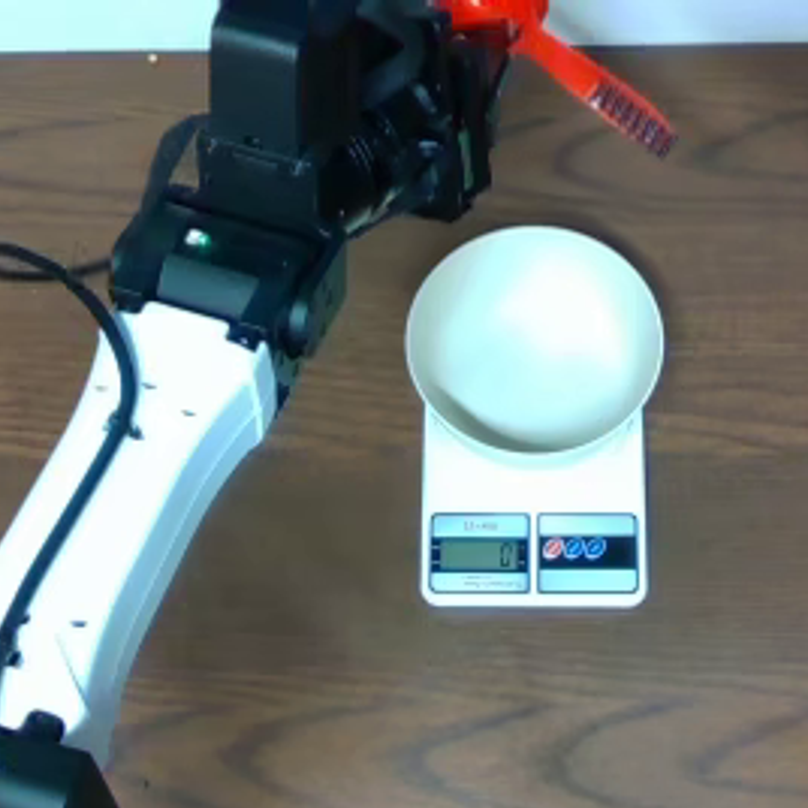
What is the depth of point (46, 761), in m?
0.426
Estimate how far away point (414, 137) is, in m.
0.631
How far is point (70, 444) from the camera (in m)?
0.493
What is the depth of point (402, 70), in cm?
63.5
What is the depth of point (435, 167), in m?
0.666
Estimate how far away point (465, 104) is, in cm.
65.6
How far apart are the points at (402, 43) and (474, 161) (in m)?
0.068
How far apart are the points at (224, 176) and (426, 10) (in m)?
0.135
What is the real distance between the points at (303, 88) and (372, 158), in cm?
8.0
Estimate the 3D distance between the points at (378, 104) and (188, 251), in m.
0.135
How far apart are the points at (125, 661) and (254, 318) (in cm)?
13.8
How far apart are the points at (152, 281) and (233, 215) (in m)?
0.063
